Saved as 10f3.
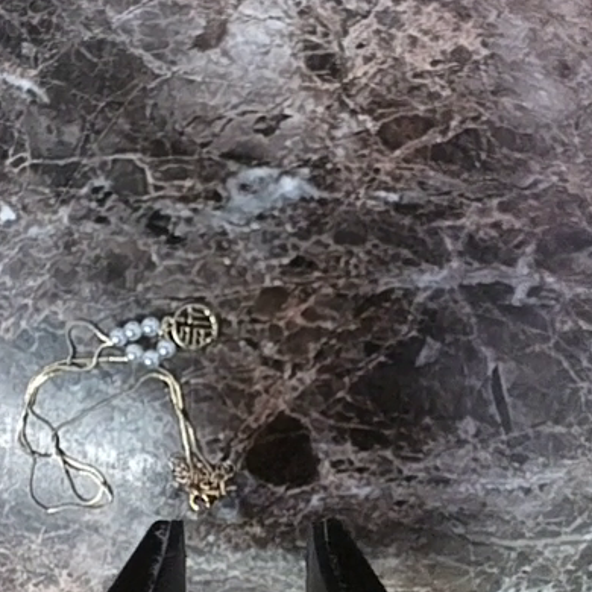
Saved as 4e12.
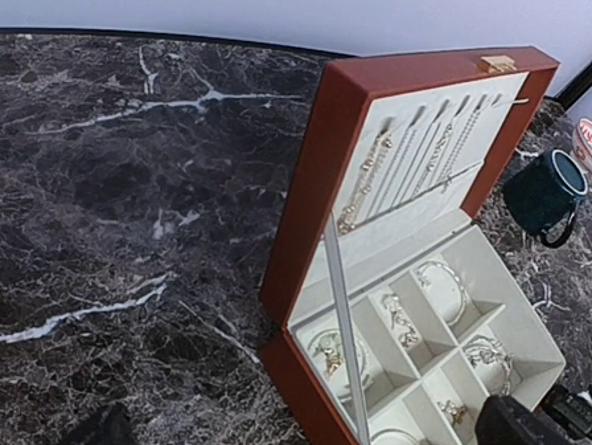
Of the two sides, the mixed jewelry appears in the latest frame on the right.
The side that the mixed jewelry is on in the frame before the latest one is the left.
